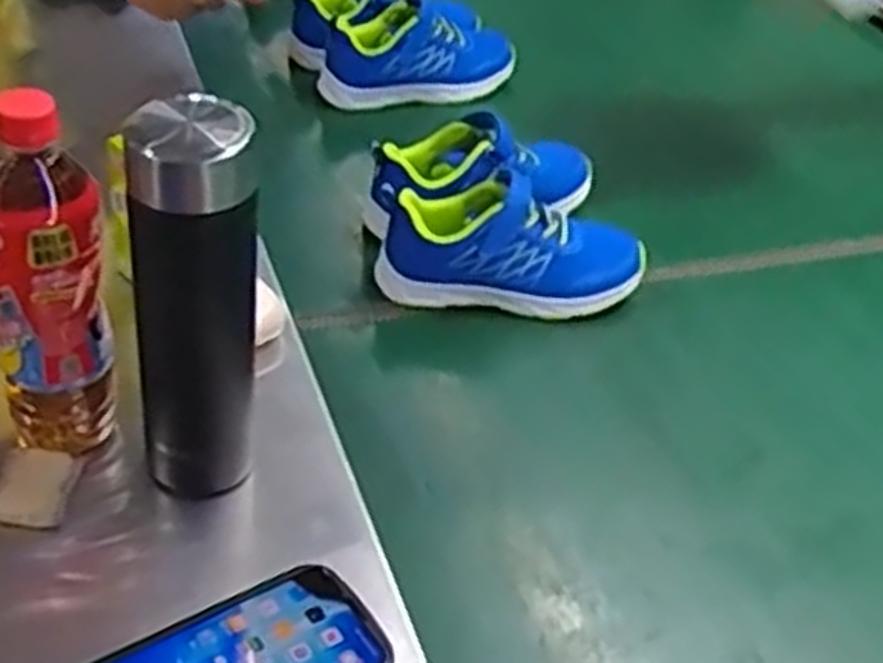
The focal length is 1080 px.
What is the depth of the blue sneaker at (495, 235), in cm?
80.7
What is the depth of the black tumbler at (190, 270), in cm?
58.2
